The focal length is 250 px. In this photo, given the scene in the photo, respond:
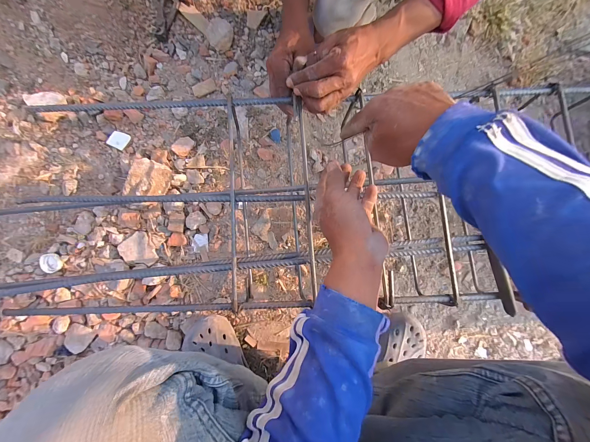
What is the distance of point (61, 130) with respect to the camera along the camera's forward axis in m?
0.517

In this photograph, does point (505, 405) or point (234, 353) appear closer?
point (505, 405)

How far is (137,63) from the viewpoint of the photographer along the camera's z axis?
0.534 metres

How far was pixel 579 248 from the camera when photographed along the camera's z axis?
163 millimetres

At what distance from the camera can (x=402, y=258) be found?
0.568 meters

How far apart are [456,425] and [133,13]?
0.855 metres

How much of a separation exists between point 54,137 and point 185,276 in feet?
1.284

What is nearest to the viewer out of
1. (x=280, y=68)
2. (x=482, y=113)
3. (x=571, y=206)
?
(x=571, y=206)

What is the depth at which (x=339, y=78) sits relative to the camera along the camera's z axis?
341 millimetres

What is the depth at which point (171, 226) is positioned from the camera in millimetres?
520

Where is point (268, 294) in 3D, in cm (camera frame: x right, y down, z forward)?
(-5.7, 15.6, 53.4)

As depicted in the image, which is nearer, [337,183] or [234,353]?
[337,183]

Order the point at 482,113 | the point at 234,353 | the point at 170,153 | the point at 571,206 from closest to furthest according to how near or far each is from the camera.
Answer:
the point at 571,206
the point at 482,113
the point at 234,353
the point at 170,153

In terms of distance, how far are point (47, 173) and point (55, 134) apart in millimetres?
81

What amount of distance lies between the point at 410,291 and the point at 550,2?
788 mm

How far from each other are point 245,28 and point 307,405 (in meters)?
0.692

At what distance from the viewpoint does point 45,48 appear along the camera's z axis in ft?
1.693

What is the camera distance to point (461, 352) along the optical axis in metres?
0.569

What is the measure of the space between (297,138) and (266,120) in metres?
0.076

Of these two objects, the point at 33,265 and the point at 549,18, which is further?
the point at 549,18

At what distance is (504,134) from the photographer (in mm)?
185

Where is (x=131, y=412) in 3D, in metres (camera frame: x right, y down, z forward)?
(-0.101, 0.118, 0.154)

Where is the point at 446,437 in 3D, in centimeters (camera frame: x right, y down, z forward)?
(15.2, 21.6, 25.0)
